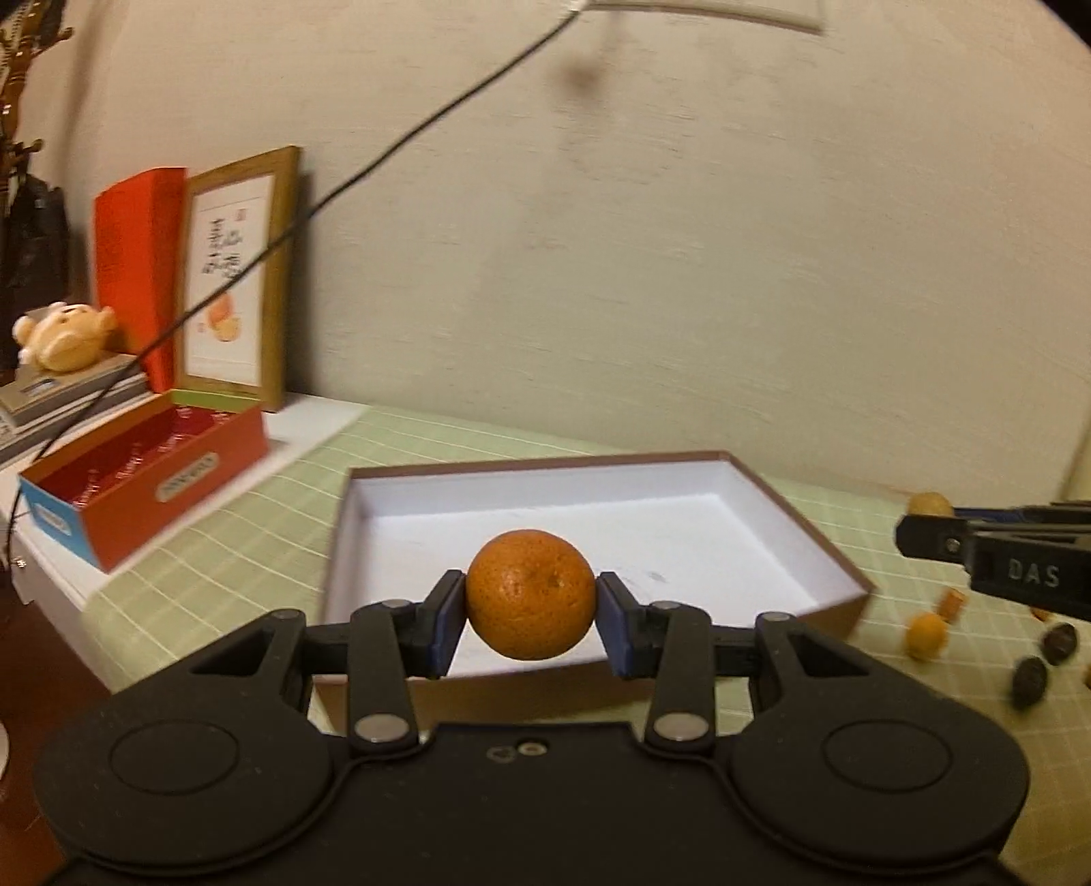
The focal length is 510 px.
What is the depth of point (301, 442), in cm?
52.1
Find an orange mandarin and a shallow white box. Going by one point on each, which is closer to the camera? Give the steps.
Orange mandarin: pixel (529, 592), depth ≈ 13.3 cm
Shallow white box: pixel (785, 518), depth ≈ 36.6 cm
Compare the depths: 13.3 < 36.6
Closer to the camera: orange mandarin
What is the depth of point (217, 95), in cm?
52.9
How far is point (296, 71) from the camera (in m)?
0.485
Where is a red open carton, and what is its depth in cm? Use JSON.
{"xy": [146, 470], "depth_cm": 32.8}
